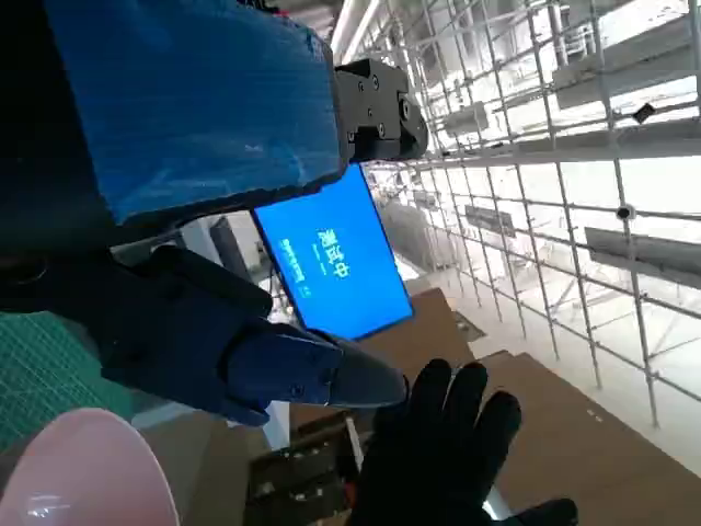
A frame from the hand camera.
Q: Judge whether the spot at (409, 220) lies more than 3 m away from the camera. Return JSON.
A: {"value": true}
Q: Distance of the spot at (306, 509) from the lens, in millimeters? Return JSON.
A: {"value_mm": 2672}
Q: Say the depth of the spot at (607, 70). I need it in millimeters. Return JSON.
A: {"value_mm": 2581}
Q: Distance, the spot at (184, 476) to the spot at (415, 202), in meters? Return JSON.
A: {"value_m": 4.322}
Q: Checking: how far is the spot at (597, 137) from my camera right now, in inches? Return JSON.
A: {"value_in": 110.4}
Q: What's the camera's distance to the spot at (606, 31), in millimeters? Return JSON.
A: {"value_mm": 2586}
